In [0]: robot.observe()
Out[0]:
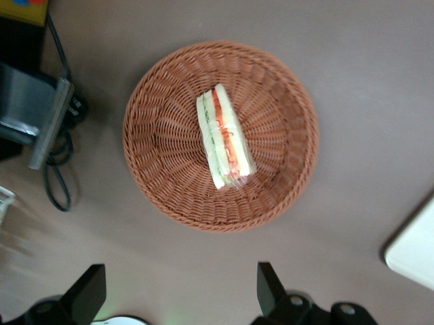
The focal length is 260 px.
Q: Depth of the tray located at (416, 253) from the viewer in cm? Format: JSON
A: {"answer_cm": 48.0}
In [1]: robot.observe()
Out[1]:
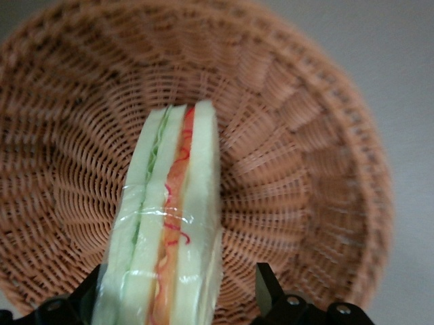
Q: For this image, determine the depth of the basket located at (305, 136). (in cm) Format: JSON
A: {"answer_cm": 17.5}
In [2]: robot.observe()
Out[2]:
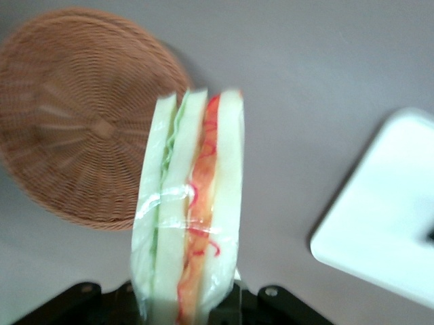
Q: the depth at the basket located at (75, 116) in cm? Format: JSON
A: {"answer_cm": 38.3}
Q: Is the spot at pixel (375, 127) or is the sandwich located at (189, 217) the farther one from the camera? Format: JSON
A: {"answer": "spot at pixel (375, 127)"}
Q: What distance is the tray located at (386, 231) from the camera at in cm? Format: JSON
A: {"answer_cm": 42.5}
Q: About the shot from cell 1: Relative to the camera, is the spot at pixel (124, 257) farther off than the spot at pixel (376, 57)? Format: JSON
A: {"answer": false}
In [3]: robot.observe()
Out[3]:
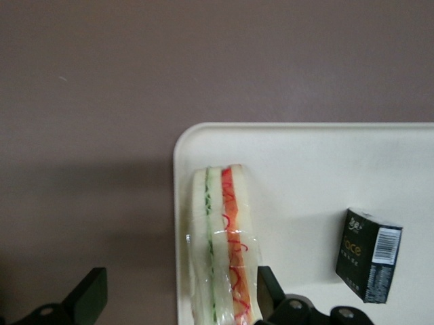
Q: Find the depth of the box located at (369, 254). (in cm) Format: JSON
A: {"answer_cm": 23.7}
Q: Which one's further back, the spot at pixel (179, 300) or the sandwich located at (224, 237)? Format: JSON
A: {"answer": "spot at pixel (179, 300)"}
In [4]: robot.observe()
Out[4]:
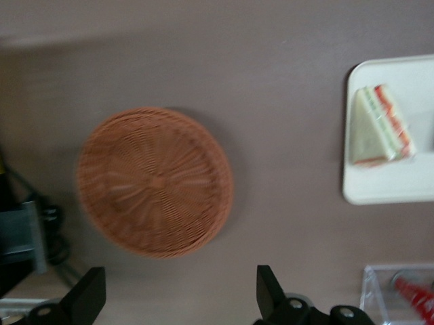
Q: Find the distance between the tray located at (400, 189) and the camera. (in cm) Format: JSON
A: {"answer_cm": 51.7}
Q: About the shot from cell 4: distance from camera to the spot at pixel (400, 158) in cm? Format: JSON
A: {"answer_cm": 41.5}
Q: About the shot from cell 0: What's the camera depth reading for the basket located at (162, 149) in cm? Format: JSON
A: {"answer_cm": 45.0}
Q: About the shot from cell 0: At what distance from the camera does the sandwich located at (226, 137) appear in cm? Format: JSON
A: {"answer_cm": 34.6}
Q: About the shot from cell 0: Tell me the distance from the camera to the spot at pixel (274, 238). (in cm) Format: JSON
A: {"answer_cm": 49.9}
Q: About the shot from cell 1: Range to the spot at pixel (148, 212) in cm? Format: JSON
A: {"answer_cm": 13.3}
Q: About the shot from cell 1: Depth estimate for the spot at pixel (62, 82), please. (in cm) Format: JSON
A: {"answer_cm": 18.2}
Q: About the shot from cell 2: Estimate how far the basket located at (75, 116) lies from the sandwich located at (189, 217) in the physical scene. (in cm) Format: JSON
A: {"answer_cm": 35.5}
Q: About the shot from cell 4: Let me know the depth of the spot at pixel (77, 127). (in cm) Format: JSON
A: {"answer_cm": 52.1}
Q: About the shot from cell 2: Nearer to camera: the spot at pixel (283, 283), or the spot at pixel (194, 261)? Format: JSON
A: {"answer": "spot at pixel (194, 261)"}
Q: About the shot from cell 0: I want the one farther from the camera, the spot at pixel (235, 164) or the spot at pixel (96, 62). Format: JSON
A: {"answer": "spot at pixel (96, 62)"}
